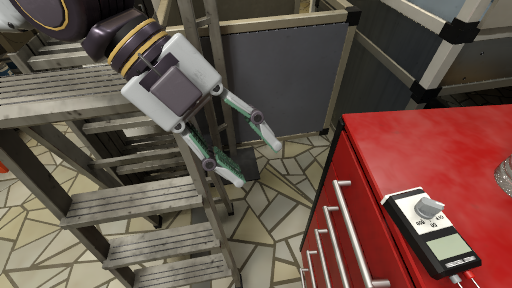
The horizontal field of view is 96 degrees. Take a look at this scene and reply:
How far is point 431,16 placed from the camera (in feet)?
2.707

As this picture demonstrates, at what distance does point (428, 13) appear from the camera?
0.837 metres

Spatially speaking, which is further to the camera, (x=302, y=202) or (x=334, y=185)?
(x=302, y=202)

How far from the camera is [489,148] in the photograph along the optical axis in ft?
1.401

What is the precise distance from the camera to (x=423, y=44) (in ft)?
2.891

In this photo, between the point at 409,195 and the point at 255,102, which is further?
the point at 255,102

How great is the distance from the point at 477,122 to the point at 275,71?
0.961 meters

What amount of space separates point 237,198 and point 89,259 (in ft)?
2.695

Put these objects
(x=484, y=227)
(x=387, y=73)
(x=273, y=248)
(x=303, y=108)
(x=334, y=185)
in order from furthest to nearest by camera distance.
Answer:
(x=303, y=108) → (x=273, y=248) → (x=387, y=73) → (x=334, y=185) → (x=484, y=227)

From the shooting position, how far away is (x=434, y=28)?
82.1 cm

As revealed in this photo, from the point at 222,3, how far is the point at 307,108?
3.570ft

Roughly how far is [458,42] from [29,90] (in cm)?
114.6

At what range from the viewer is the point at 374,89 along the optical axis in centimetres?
121.1

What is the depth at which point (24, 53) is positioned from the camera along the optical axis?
2.191 ft

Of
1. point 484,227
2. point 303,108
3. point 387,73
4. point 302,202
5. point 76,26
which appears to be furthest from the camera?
point 303,108

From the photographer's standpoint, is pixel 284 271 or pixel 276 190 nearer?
pixel 284 271

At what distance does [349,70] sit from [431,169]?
116.7 cm

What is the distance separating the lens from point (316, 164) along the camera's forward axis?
1.570 meters

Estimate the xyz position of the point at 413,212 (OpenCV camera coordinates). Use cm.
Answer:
(21.4, 9.3, 31.7)

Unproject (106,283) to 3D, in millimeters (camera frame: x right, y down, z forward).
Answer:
(-724, 675, 1128)

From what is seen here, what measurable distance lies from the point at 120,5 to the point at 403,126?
50.5cm

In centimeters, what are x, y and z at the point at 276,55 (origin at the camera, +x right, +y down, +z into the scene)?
(10.8, -46.6, 122.8)

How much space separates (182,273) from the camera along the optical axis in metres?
0.927
